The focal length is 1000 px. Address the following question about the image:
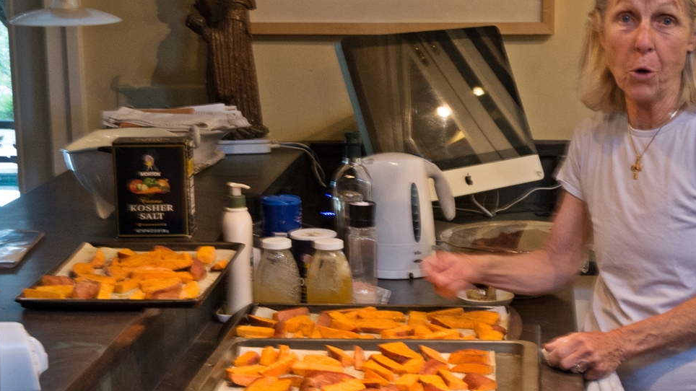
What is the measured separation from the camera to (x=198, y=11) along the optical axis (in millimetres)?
3174

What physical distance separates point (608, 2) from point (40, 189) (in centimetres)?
160

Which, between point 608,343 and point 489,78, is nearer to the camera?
point 608,343

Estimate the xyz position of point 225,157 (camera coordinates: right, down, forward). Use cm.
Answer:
(-38, -12, 306)

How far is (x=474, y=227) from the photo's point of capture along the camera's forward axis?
2.37m

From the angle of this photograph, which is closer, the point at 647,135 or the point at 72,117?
the point at 647,135

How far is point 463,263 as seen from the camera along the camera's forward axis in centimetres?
180

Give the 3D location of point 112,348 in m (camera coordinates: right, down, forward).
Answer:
(-0.31, 0.20, 1.32)

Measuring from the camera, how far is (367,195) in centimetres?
218

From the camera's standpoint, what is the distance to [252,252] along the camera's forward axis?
1979mm

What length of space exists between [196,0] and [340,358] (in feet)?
6.25

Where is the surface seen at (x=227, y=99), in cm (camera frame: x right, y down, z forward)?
(-37, -30, 309)

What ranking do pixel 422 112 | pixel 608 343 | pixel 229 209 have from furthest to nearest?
pixel 422 112 > pixel 229 209 > pixel 608 343

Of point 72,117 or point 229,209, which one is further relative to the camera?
point 72,117

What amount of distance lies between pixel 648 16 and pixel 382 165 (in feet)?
2.30

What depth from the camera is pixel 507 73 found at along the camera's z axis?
3034mm

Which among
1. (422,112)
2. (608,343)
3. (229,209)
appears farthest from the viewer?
(422,112)

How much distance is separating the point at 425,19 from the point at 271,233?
1267mm

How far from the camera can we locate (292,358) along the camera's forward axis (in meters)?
1.52

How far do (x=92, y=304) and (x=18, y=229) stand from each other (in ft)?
2.27

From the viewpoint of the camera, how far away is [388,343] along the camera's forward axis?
1.58 m

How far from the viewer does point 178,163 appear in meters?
1.89

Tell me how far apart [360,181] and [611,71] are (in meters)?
0.62
